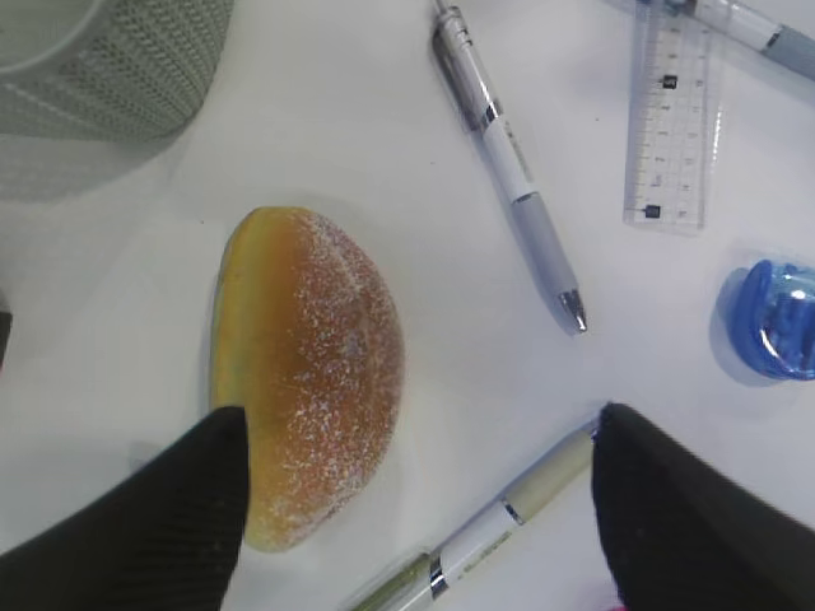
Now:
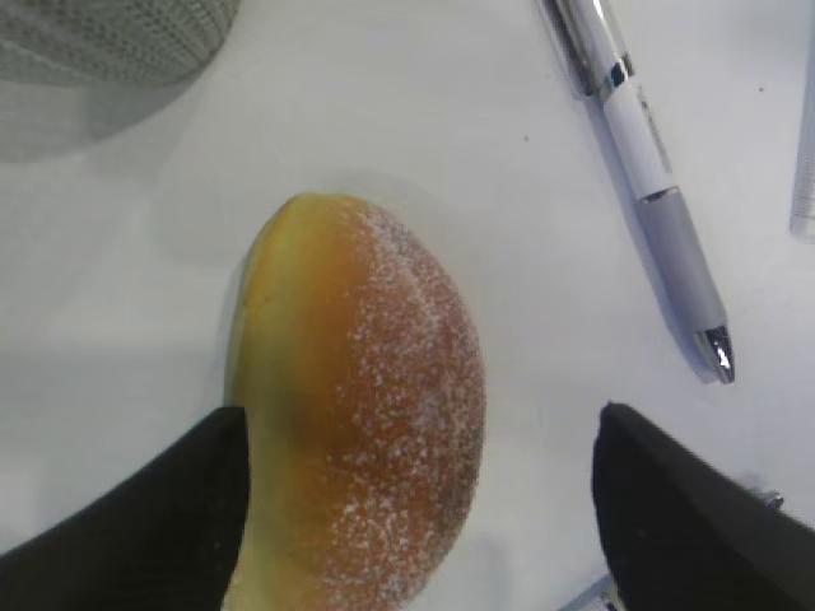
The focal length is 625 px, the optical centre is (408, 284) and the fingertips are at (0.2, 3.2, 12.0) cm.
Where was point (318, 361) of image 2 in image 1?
[273, 313]
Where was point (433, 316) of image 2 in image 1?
[357, 284]
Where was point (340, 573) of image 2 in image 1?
[295, 459]
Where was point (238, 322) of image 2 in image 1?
[219, 292]
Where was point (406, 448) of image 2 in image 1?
[336, 368]
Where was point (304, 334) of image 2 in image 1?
[264, 295]
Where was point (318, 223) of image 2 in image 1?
[273, 223]
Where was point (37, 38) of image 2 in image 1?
[73, 104]
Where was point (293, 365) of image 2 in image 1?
[255, 317]
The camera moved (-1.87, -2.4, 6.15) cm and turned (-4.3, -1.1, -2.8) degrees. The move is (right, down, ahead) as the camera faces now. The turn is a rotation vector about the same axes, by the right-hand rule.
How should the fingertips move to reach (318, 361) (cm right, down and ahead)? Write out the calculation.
Same point in image 1: (273, 313)
Lens distortion: small
Corrected for the turn = (273, 313) rotated by (4.3, 1.1, 2.8) degrees = (285, 260)
Parallax in y = 260 − 361 = -101 px
Pixels from centre = 260 − 284 = -24 px
Depth = (focal length × move down − pixels from centre × move ahead) / parallax = (625 × (-2.4) − (-24) × 6.15) / (-101) = (-1500 − (-147.6)) / (-101) = -1352.4 / (-101) = 13.4 cm
Right of the camera = (x − centre x) × depth / focal length = (318 − 408) × 13.4 / 625 = -1.9 cm
Down from the camera = (y − centre y) × depth / focal length = (361 − 284) × 13.4 / 625 = 1.7 cm
Offset = (right, down, depth) − fingertips = (-1.9, 1.7, 13.4) − (0.2, 3.2, 12.0) = (-2.1, -1.5, 1.4) cm
Is that point where the fingertips would close? no
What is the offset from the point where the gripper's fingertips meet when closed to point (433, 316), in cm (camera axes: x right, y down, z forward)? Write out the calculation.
Same point in image 1: (357, 284)
Lens distortion: small
Corrected for the turn = (357, 284) rotated by (4.3, 1.1, 2.8) degrees = (370, 235)
Parallax in y = 235 − 316 = -81 px
Pixels from centre = 235 − 284 = -49 px
Depth = (focal length × move down − pixels from centre × move ahead) / parallax = (625 × (-2.4) − (-49) × 6.15) / (-81) = (-1500 − (-301.35)) / (-81) = -1198.65 / (-81) = 14.8 cm
Right of the camera = (x − centre x) × depth / focal length = (433 − 408) × 14.8 / 625 = 0.6 cm
Down from the camera = (y − centre y) × depth / focal length = (316 − 284) × 14.8 / 625 = 0.8 cm
Offset = (right, down, depth) − fingertips = (0.6, 0.8, 14.8) − (0.2, 3.2, 12.0) = (0.4, -2.4, 2.8) cm
Is that point where the fingertips would close? no
